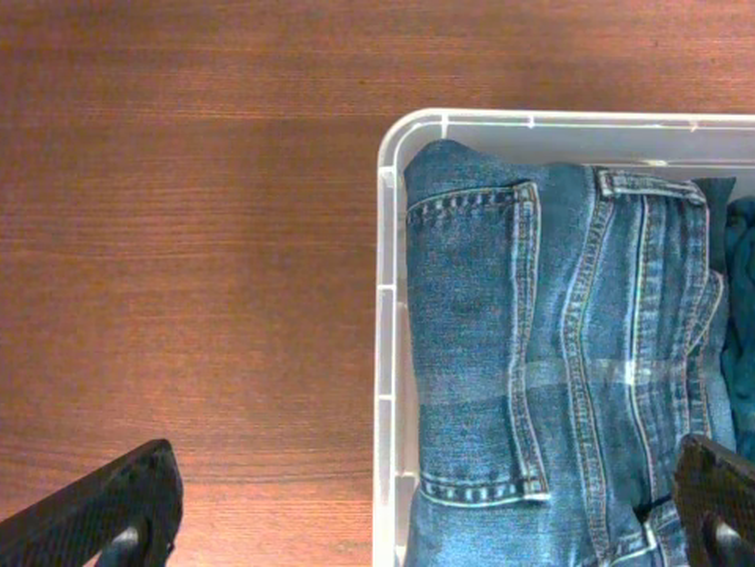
wrist cam: the container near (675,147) above or below the jaws' center line, how far
Report lengths in mm.
up by 19 millimeters
How far apart are the fingertips and the jeans near (567,290)? Report lengths in mm.
187 millimeters
Lateral shift needed to align the end effector with the container? Report lengths in mm.
right by 130 millimeters
How far in front of the end effector tip, along its axis, is the container? Report lengths in mm.
205 millimeters
